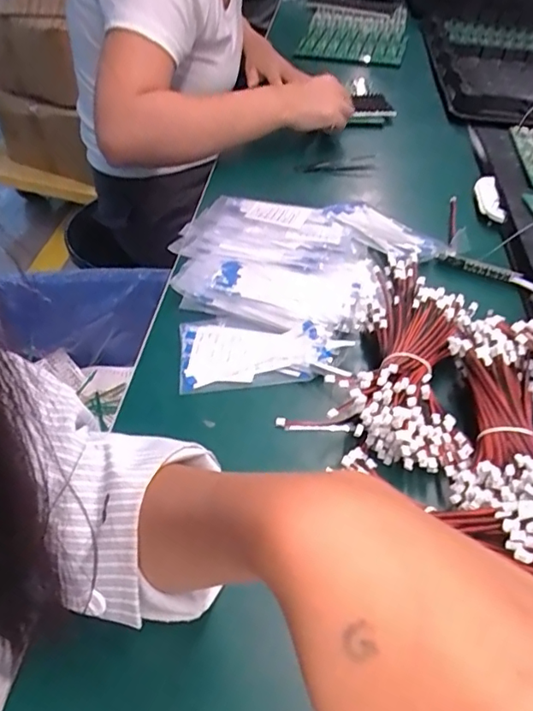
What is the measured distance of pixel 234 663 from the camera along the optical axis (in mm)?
295

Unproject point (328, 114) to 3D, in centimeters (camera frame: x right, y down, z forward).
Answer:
(7.9, -30.2, 68.4)

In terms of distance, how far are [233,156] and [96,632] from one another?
0.589m

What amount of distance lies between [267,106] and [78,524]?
1.926 ft

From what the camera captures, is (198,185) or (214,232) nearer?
(214,232)

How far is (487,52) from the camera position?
2.851ft

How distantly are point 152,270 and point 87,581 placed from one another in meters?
0.566

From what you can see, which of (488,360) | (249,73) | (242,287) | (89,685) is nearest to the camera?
(89,685)

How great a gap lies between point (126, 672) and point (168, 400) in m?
0.202

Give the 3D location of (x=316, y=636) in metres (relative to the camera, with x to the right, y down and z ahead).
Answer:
(0.011, 0.064, 0.119)

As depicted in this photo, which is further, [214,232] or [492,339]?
[214,232]

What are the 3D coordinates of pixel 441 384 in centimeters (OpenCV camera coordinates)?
(14.6, 2.4, 44.4)

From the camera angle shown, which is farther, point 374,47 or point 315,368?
point 374,47

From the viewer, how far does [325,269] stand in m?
0.522

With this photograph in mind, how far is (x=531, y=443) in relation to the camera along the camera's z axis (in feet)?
1.177

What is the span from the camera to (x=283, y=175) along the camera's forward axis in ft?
2.270

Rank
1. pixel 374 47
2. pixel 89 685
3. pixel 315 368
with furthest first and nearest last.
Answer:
pixel 374 47 → pixel 315 368 → pixel 89 685

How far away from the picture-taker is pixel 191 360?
45.8cm

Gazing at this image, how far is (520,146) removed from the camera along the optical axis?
26.10 inches

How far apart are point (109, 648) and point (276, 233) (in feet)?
1.348

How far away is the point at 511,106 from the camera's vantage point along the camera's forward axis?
0.729m

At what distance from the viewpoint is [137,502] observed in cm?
24.5

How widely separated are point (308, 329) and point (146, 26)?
1.411 feet
